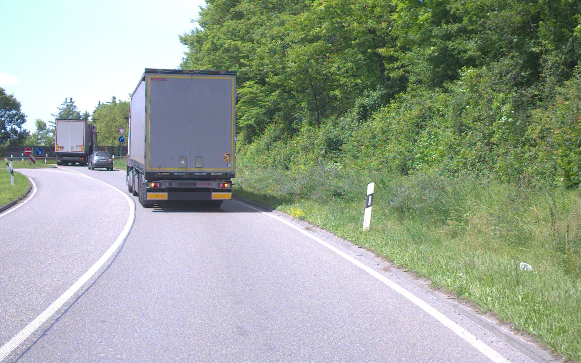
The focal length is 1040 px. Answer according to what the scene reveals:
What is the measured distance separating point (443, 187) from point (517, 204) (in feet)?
10.8

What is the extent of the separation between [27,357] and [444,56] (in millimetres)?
23382

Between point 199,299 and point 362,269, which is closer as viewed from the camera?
point 199,299

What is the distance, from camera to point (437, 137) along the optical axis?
2828cm

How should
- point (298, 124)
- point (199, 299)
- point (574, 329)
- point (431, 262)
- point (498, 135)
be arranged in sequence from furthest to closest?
point (298, 124)
point (498, 135)
point (431, 262)
point (199, 299)
point (574, 329)

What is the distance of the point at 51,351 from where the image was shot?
814 cm

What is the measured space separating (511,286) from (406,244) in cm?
536

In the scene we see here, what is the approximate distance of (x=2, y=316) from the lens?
395 inches

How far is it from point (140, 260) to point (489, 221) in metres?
7.24

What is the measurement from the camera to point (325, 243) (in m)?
18.6

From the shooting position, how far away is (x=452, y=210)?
20241 mm

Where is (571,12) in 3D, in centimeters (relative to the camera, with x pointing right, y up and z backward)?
(551, 320, -2022)

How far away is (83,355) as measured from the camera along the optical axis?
8016 millimetres

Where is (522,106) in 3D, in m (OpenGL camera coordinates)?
(4.75, 1.44, -21.10)

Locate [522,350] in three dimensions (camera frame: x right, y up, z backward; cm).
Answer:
(184, -135, -814)

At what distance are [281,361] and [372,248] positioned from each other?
9.06 m

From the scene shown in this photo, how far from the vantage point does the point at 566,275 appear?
471 inches

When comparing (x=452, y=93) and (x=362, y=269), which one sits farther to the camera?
(x=452, y=93)

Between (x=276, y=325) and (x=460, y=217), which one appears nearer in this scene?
(x=276, y=325)

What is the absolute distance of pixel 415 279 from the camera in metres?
12.8

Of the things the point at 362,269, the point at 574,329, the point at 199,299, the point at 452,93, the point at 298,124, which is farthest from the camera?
the point at 298,124

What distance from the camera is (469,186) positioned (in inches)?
822

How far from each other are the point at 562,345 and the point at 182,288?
560cm
